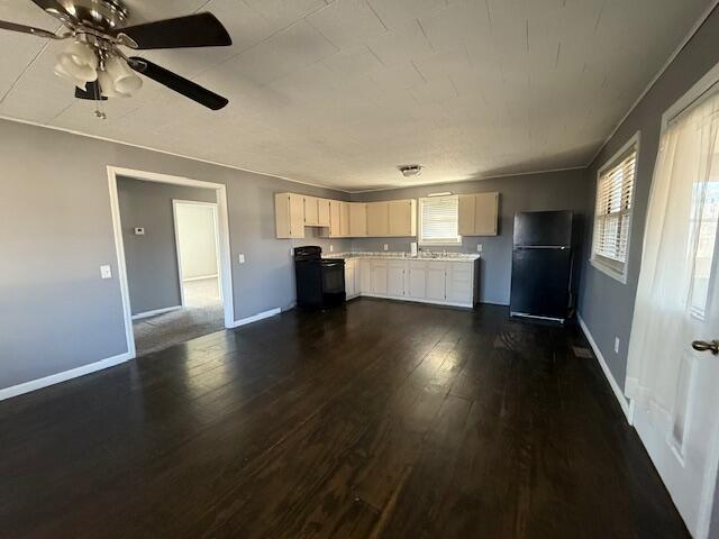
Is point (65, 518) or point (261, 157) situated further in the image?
point (261, 157)

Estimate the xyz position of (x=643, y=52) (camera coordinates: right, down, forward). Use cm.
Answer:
(168, -129, 174)

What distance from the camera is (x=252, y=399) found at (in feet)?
8.24

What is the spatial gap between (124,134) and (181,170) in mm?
834

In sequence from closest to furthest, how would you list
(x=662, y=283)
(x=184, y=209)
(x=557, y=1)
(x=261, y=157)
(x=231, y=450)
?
1. (x=557, y=1)
2. (x=662, y=283)
3. (x=231, y=450)
4. (x=261, y=157)
5. (x=184, y=209)

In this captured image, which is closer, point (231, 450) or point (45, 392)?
point (231, 450)

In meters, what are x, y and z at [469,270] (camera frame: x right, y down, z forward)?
(1.95, 0.01, 5.23)

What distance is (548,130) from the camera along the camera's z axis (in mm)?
3035

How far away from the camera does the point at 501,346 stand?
139 inches

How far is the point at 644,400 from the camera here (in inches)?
68.8

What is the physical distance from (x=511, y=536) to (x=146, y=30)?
8.89 ft

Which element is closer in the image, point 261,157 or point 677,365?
point 677,365

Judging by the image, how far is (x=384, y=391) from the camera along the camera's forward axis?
2588mm

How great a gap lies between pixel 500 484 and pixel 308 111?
2.91m

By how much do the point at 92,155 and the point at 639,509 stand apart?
4.99 metres

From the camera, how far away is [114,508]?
60.1 inches

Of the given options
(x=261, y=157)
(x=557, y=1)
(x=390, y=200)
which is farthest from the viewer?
(x=390, y=200)

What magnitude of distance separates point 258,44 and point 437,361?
10.00 feet

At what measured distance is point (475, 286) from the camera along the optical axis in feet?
18.1

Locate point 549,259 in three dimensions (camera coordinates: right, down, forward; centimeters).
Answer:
(282, -14, 435)

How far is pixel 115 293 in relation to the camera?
10.6 feet

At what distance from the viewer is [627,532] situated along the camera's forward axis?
1.34 metres

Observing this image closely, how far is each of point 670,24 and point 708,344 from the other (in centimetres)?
159
